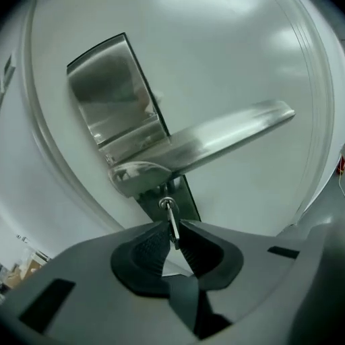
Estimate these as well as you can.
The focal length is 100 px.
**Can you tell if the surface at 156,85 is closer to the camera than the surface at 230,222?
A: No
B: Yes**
B

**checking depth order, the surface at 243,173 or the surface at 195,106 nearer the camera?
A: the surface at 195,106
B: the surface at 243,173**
A

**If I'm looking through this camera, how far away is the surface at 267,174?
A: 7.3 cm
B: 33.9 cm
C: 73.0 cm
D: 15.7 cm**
D

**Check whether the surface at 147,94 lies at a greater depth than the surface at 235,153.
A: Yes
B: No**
B

